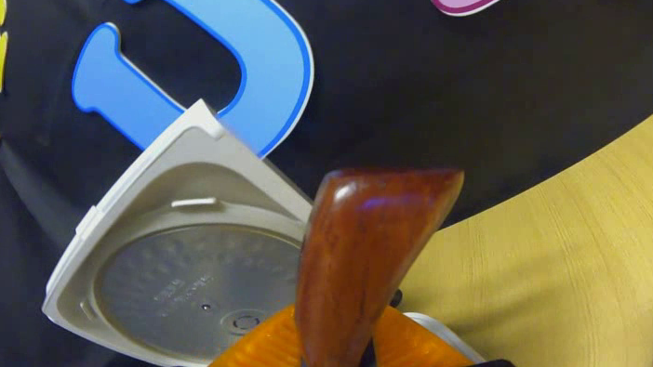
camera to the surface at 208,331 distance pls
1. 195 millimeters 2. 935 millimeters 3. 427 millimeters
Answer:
1
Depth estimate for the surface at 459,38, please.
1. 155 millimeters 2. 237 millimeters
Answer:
2
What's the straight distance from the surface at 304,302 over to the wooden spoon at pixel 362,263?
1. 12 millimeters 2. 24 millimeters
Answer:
2
